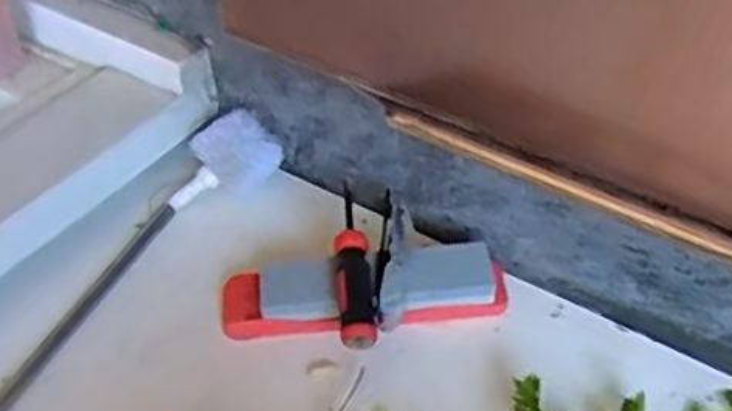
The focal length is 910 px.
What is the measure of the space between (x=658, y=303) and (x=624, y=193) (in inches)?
19.43

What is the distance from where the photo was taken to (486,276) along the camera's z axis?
77.0 cm

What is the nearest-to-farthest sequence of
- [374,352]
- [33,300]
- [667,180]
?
[667,180] → [374,352] → [33,300]

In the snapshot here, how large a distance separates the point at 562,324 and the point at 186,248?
0.344 metres

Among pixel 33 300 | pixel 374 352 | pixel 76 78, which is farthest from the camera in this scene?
pixel 76 78

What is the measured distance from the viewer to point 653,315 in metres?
0.750

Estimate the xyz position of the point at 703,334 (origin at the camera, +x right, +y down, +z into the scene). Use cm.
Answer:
(27.0, 10.3, 72.5)

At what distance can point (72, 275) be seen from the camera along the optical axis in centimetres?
85.3

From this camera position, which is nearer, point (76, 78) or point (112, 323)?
point (112, 323)

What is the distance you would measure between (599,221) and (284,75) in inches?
12.83

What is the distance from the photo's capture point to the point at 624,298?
75.9 cm

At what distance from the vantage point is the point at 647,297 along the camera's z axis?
2.437 ft

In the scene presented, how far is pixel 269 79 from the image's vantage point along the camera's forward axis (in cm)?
88.0

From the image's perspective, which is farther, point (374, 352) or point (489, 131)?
point (374, 352)

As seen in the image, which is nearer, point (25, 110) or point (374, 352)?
point (374, 352)

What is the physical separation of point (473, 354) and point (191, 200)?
1.037 feet

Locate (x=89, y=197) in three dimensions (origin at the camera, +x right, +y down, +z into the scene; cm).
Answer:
(-26.0, -0.7, 85.2)

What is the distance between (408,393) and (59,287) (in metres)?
0.349

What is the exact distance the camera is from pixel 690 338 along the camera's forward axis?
2.425ft

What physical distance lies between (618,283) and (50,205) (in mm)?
504

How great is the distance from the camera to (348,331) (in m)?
0.709

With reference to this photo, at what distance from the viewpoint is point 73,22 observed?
98.0cm

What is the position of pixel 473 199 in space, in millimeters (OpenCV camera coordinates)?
(95, -5, 797)
